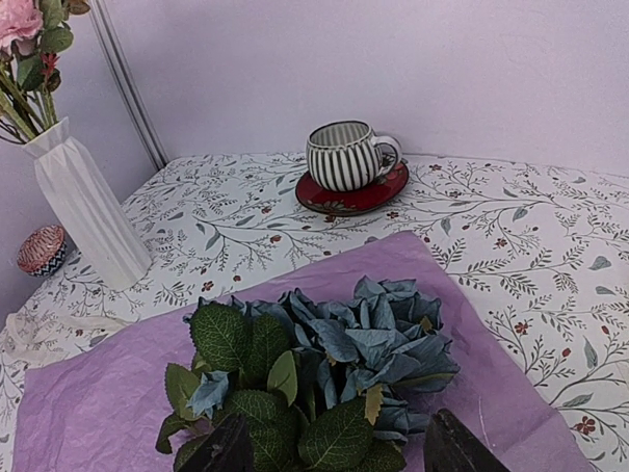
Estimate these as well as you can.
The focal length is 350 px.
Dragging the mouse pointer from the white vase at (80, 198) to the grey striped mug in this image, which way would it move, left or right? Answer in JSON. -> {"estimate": "right"}
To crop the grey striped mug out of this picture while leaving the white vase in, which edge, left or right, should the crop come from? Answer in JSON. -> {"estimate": "right"}
